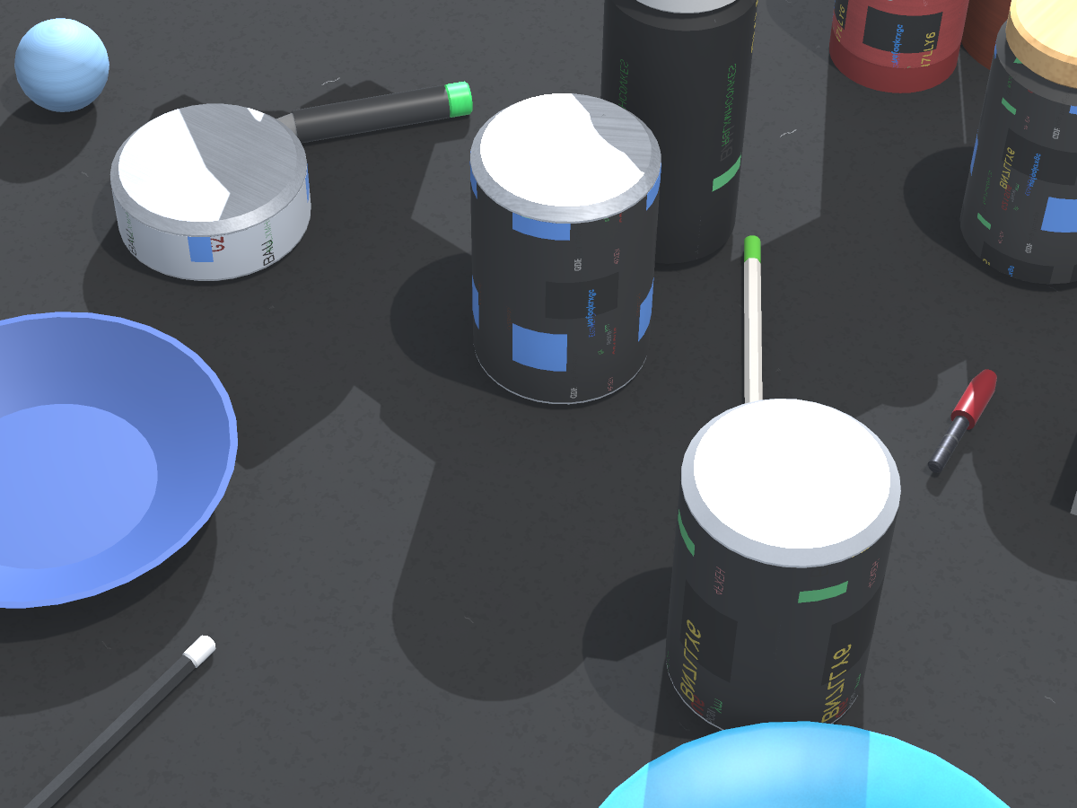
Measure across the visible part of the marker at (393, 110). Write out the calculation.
Physical size ≈ 8.5 cm
Edge pixels: (289, 128), (471, 97)
Size in the image = √((471 - 289)² + (128 - 97)²) = 185 px
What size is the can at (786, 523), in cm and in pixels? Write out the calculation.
Physical size ≈ 11.6 cm
Edge pixels: (769, 721), (797, 400)
Size in the image = √((797 - 769)² + (721 - 400)²) = 322 px
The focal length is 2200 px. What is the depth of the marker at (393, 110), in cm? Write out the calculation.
Distance from the camera = focal length · physical size / size in the image = 2200 · 8.5 / 185 = 101.1 cm
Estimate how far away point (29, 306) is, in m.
0.945
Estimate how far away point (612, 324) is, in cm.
87.7
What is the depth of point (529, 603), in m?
0.840
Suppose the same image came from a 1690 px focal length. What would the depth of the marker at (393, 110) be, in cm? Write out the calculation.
Distance from the camera = focal length · physical size / size in the image = 1690 · 8.5 / 185 = 77.6 cm
